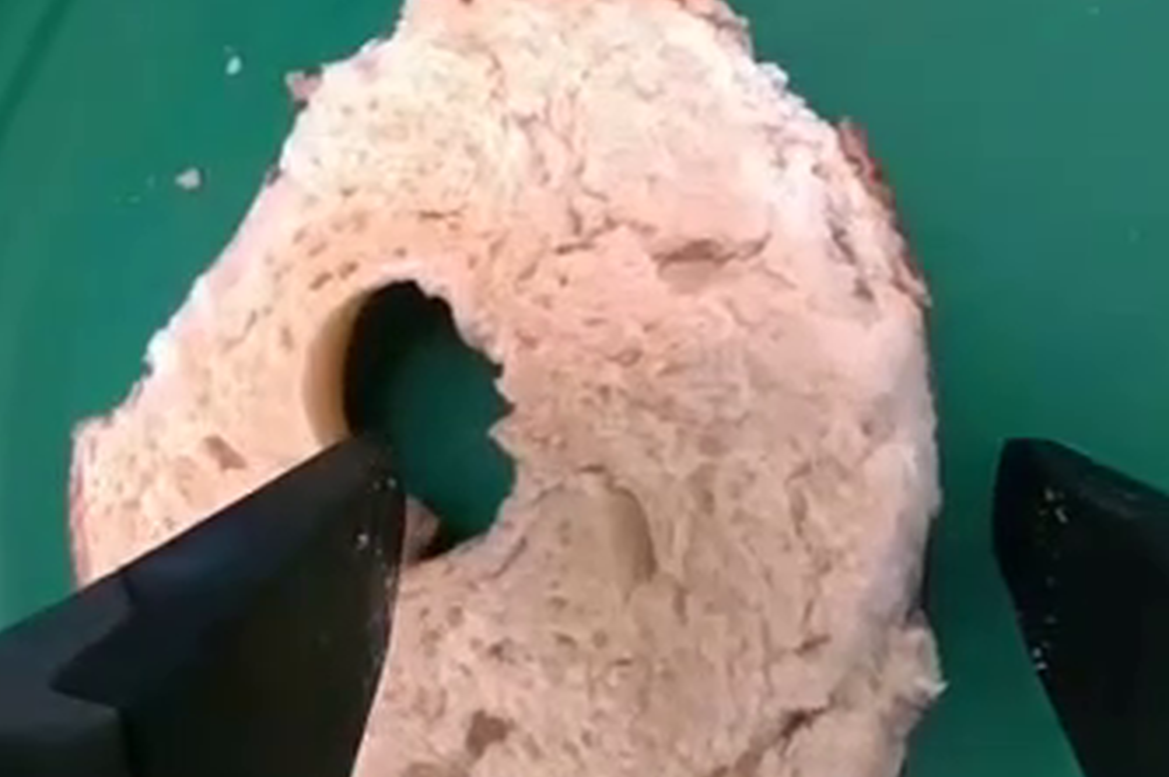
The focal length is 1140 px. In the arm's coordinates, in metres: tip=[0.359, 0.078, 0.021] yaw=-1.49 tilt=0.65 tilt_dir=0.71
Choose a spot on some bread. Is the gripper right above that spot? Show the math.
Bread: pixel (589, 460)
Spot straight below the gripper: (714, 489)
Error right in the image: about -0.006 m
Error up in the image: about 0.002 m
Image right, in the arm's axes = (cos(yaw), sin(yaw)) = (cos(-1.49), sin(-1.49)) = (0.081, -0.997)
Image up, in the arm's axes = (-sin(yaw), cos(yaw)) = (0.997, 0.081)
Move = error right * image right + error up * image up = -0.006 * (0.081, -0.997) + 0.002 * (0.997, 0.081) = (0.002, 0.006) m
New position = tip + move = (0.359, 0.078) + (0.002, 0.006) = (0.361, 0.084) m
Length of the move = sqrt(0.002^2 + 0.006^2) = 0.006 m
Lined up (within 0.02 m)? 0.006 < 0.02, so yes
